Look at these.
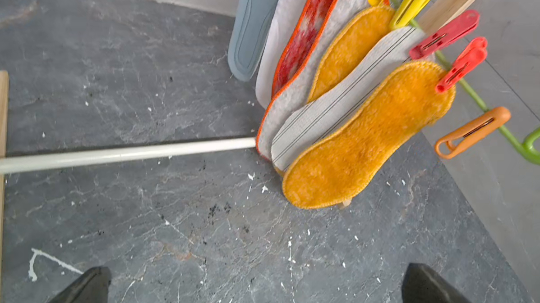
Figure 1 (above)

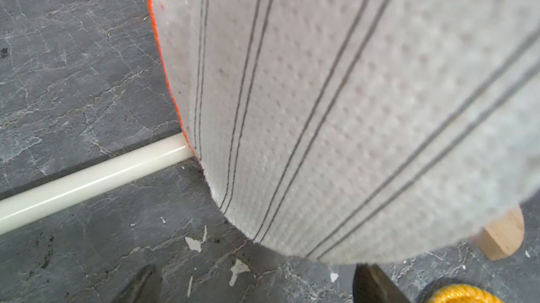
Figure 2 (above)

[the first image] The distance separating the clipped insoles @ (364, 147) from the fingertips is 24.9 cm.
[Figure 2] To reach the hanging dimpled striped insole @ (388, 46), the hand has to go right.
